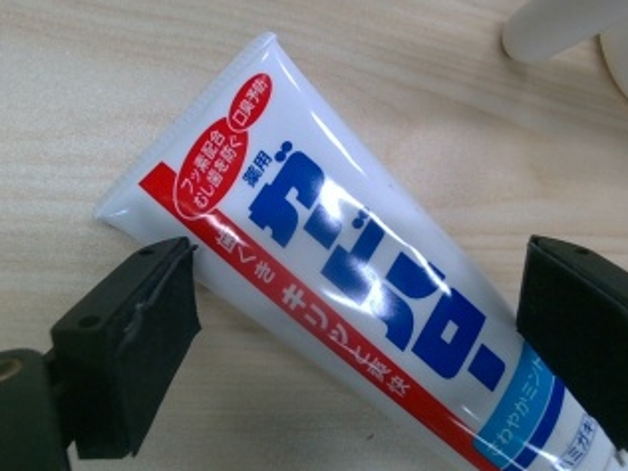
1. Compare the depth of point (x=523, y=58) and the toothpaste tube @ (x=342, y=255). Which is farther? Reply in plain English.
Point (x=523, y=58) is farther.
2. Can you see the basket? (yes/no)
No
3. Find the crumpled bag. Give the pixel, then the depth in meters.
I don't see any crumpled bag in this image.
